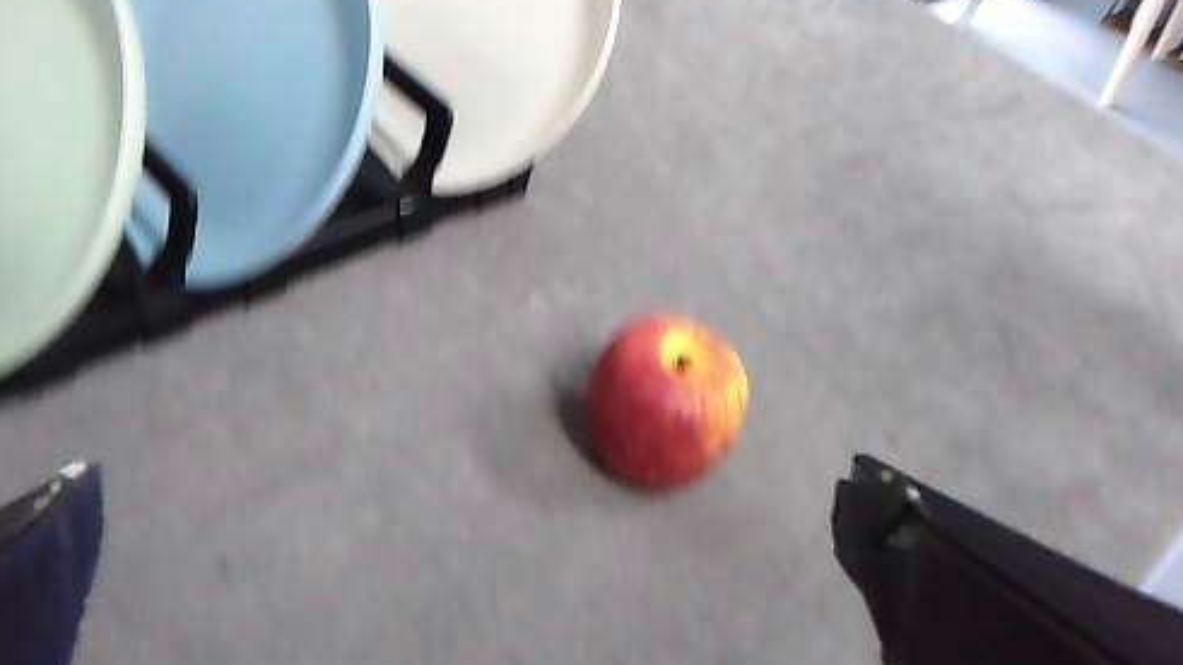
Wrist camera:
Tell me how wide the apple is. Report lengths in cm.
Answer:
around 6.9 cm
